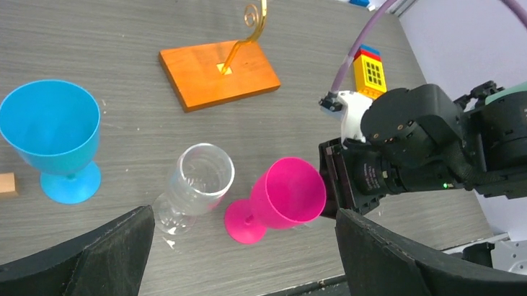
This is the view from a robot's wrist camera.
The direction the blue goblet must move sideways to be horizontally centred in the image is right.
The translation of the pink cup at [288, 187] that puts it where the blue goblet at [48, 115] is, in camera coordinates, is 273 millimetres left, 83 millimetres up and 96 millimetres back.
